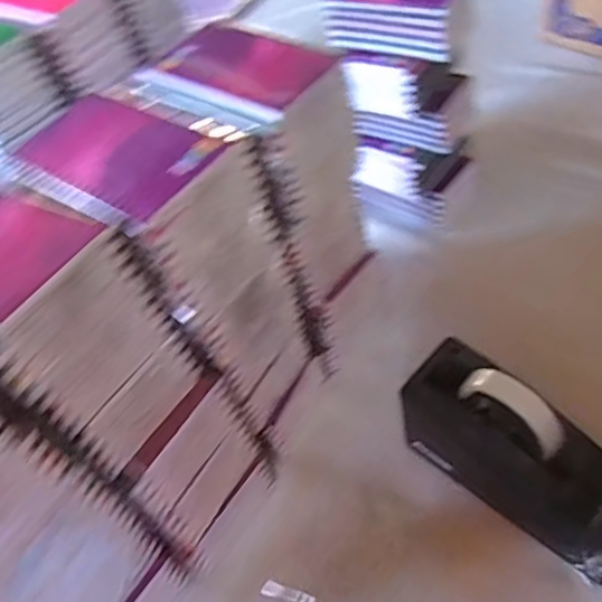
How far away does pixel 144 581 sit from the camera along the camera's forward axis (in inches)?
20.84

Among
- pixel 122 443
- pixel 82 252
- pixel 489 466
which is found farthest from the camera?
pixel 489 466

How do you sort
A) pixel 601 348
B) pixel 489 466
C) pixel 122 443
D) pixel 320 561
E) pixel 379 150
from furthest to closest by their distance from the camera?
pixel 379 150
pixel 601 348
pixel 320 561
pixel 489 466
pixel 122 443

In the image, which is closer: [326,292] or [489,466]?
[489,466]

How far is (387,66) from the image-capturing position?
24.76 inches

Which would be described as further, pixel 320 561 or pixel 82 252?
pixel 320 561

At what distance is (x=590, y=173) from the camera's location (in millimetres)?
795

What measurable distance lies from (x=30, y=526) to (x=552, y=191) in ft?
2.127

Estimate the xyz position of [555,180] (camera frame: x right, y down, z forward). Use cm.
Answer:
(32.4, -15.2, 77.3)

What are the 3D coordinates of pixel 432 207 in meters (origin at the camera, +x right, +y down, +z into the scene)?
(0.157, -0.112, 0.744)

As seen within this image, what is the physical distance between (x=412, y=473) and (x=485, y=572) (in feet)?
0.327

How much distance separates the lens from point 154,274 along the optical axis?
0.413 metres

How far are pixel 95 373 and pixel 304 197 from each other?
0.610 feet

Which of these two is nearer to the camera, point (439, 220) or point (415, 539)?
point (415, 539)

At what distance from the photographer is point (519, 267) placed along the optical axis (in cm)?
68.5

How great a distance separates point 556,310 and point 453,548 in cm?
26.2

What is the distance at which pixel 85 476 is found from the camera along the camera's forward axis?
41.7 centimetres

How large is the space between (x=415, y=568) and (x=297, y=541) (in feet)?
0.332

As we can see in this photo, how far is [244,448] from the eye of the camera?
0.558m

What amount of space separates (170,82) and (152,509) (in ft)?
0.979

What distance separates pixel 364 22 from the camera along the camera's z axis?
61.9cm

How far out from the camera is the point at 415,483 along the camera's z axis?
23.27 inches

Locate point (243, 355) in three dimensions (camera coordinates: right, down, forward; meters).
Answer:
(-0.043, 0.040, 0.524)
